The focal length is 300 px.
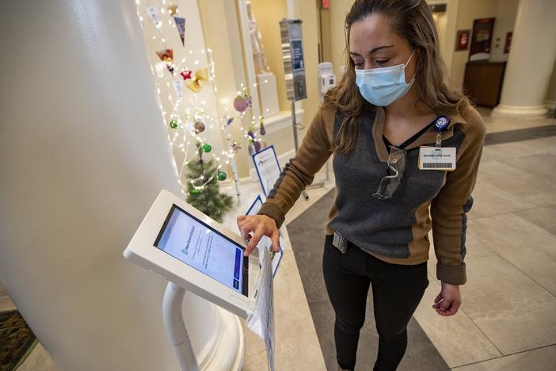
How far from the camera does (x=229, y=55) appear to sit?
3.21 meters

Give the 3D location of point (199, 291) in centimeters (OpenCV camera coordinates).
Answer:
(-15, 20, 55)

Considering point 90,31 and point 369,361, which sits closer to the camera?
point 90,31

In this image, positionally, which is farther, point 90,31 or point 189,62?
point 189,62

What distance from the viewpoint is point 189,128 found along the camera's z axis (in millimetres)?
2916

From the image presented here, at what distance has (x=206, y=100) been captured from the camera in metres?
3.30

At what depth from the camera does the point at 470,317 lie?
5.77 ft

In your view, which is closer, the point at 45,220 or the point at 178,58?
the point at 45,220

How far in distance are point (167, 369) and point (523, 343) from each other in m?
1.79

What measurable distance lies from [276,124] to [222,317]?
9.92 feet

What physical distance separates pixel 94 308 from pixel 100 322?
0.06 meters

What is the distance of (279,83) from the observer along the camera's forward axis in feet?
15.1

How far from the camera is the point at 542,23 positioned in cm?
522

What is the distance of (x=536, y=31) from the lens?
209 inches

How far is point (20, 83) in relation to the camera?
0.71m

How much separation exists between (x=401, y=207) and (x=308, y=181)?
0.32 m

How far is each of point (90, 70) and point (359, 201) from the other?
85 cm

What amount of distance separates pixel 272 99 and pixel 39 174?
3.70m

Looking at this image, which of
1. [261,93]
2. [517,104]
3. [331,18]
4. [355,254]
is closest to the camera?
[355,254]

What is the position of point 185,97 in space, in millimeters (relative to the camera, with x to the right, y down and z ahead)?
(-970, -928, 3121)

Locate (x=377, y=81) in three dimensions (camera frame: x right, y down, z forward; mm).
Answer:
(273, -286, 815)

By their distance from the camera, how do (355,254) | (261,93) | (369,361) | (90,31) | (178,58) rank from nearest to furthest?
(90,31)
(355,254)
(369,361)
(178,58)
(261,93)

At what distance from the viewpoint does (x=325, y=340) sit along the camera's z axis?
1696 mm
